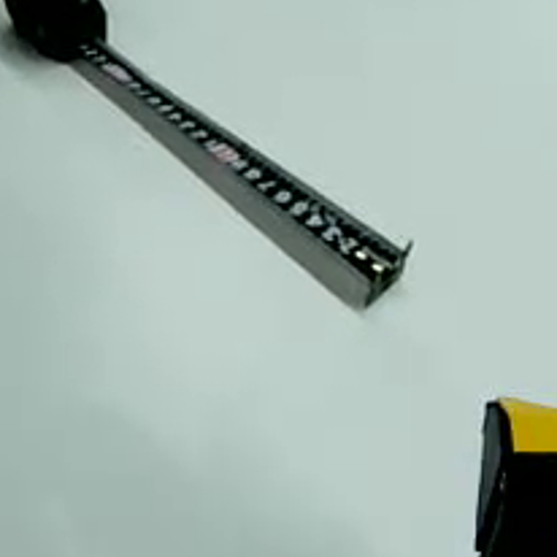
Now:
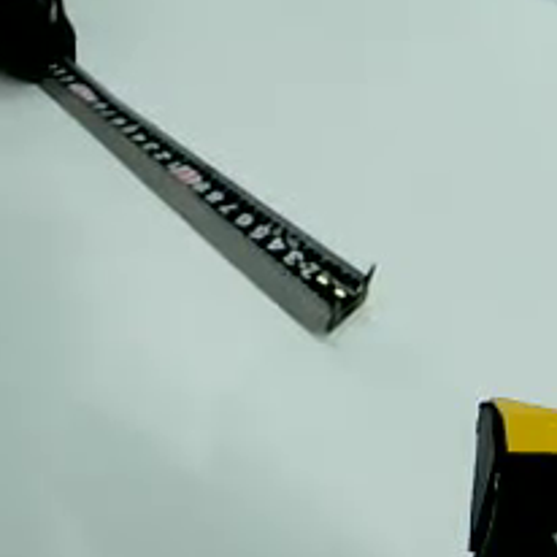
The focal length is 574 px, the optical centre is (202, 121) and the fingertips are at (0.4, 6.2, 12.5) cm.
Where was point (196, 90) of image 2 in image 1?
[227, 71]
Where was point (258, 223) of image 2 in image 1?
[296, 199]
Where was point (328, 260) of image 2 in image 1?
[366, 236]
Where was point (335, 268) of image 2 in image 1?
[373, 244]
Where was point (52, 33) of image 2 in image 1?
[83, 14]
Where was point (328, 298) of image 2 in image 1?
[367, 273]
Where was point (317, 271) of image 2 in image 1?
[356, 247]
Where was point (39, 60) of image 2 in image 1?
[69, 41]
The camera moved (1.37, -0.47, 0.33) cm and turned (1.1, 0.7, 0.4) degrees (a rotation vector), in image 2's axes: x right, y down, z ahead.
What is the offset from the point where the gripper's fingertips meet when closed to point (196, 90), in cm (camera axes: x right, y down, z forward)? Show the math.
Match in image 1: (227, 71)
Lens distortion: small
Corrected for the turn = (227, 71) rotated by (-1.1, -0.7, -0.4) degrees = (220, 82)
Shift in x = 220 - 196 = 24 px
Pixels from centre = 220 - 202 = 18 px
Depth = (focal length * move right - pixels from centre * move ahead) / shift = (574 * 1.37 - 18 * 0.33) / 24 = (786.38 - 5.94) / 24 = 780.44 / 24 = 32.5 cm
Right of the camera = (x - centre x) * depth / focal length = (196 - 202) * 32.5 / 574 = -0.3 cm
Down from the camera = (y - centre y) * depth / focal length = (90 - 121) * 32.5 / 574 = -1.8 cm
Offset = (right, down, depth) - fingertips = (-0.3, -1.8, 32.5) - (0.4, 6.2, 12.5) = (-0.7, -8.0, 20.0) cm
Would the fingertips close on that exact spot? no
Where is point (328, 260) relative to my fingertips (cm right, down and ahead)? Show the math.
Match in image 1: (366, 236)
Lens distortion: small
Corrected for the turn = (366, 236) rotated by (-1.1, -0.7, -0.4) degrees = (360, 246)
Shift in x = 360 - 328 = 32 px
Pixels from centre = 360 - 202 = 158 px
Depth = (focal length * move right - pixels from centre * move ahead) / shift = (574 * 1.37 - 158 * 0.33) / 32 = (786.38 - 52.14) / 32 = 734.24 / 32 = 22.9 cm
Right of the camera ≈ 5.2 cm
Down from the camera ≈ 5.8 cm
Offset = (right, down, depth) - fingertips = (5.2, 5.8, 22.9) - (0.4, 6.2, 12.5) = (4.8, -0.4, 10.4) cm
Would the fingertips close on that exact spot? no
